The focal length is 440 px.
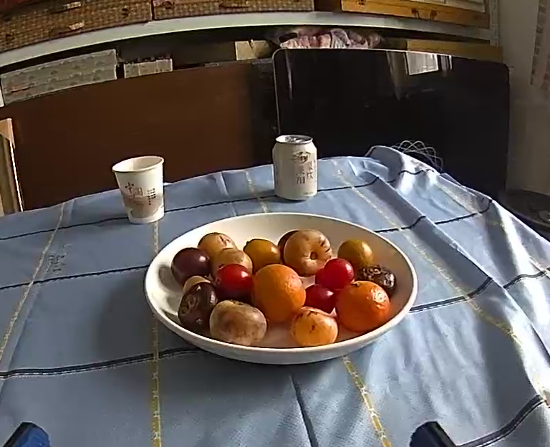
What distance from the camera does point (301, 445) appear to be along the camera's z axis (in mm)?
268

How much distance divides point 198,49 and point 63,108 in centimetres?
50.7

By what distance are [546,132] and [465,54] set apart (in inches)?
17.20

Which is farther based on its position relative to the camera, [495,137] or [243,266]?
[495,137]

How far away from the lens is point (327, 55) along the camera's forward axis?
1.36 m

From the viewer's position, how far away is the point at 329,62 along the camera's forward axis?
1.37 metres

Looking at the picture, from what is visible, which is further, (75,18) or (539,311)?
(75,18)

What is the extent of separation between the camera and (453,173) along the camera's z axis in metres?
1.60

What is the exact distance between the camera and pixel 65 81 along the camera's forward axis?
50.74 inches

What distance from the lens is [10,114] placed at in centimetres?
122.8

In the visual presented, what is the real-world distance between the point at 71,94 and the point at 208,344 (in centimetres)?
124.5

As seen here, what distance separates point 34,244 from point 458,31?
5.506 ft

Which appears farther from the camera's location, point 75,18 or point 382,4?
point 382,4

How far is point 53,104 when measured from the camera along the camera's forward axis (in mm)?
1265

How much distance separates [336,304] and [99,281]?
0.887 feet

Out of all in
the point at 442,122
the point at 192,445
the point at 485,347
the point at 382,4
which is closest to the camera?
the point at 192,445

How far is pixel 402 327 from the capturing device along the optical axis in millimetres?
388

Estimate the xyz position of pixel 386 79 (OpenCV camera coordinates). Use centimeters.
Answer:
(38.5, -50.2, 143.4)

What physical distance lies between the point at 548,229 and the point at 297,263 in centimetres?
127.3

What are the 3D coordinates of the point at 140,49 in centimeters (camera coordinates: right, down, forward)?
(-44.8, -62.8, 141.3)

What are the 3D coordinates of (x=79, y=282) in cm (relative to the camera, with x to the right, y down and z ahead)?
(-22.4, 6.3, 46.9)

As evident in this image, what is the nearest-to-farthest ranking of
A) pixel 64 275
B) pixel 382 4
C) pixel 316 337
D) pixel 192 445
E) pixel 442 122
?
pixel 192 445 → pixel 316 337 → pixel 64 275 → pixel 382 4 → pixel 442 122

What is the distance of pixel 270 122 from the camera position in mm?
1470
